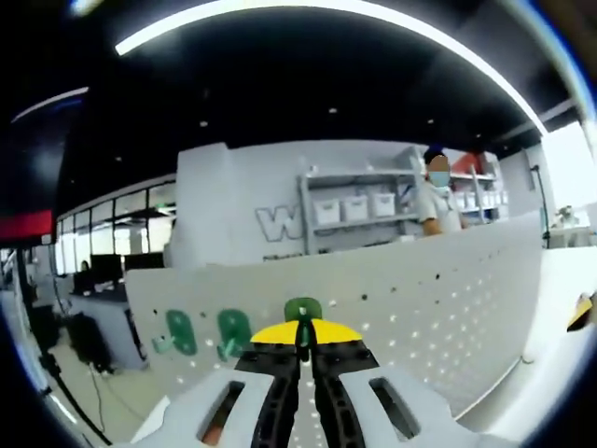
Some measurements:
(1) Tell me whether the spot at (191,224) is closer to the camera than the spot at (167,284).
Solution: nope
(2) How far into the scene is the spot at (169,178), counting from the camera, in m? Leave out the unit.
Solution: 2.88
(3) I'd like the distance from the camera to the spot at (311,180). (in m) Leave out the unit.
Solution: 2.19
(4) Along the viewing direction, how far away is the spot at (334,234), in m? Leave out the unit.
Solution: 2.35
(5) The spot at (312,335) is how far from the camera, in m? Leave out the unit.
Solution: 0.09
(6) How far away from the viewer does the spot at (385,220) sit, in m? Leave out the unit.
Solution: 2.08
